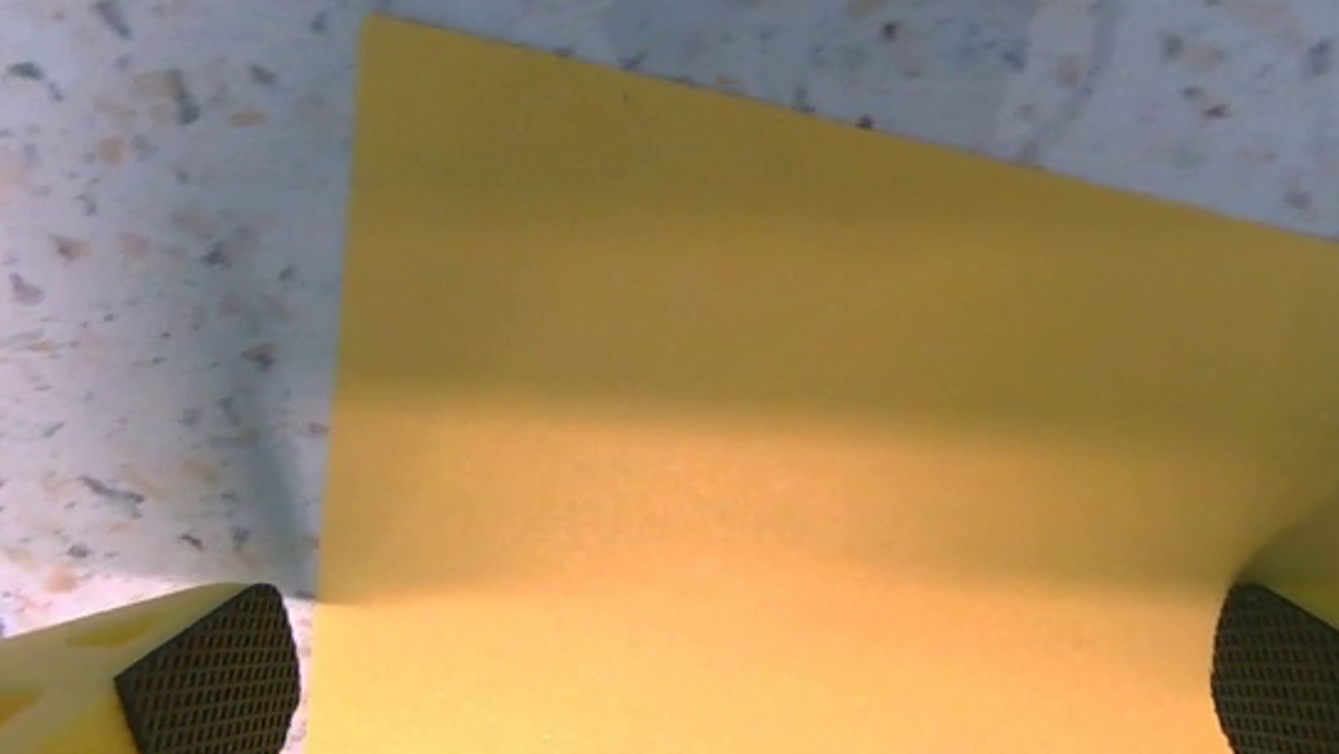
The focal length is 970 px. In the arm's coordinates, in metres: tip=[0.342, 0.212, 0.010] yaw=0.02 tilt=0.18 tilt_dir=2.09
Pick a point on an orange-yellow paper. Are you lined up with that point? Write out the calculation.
Orange-yellow paper: at (811, 478)
Where the gripper would land: (756, 611)
Offset right in the picture ~ 0.005 m
Offset up in the picture ~ 0.016 m
Picture right, in the arm's axes = (cos(yaw), sin(yaw)) = (cos(0.02), sin(0.02)) = (1.000, 0.020)
Picture up, in the arm's axes = (-sin(yaw), cos(yaw)) = (-0.020, 1.000)
Move = offset right * picture right + offset up * picture up = 0.005 * (1.000, 0.020) + 0.016 * (-0.020, 1.000) = (0.005, 0.016) m
Target = tip + move = (0.342, 0.212) + (0.005, 0.016) = (0.347, 0.228) m
Distance to move = sqrt(0.005**2 + 0.016**2) = 0.017 m
Lined up (within 0.02 m)? 0.017 < 0.02, so yes
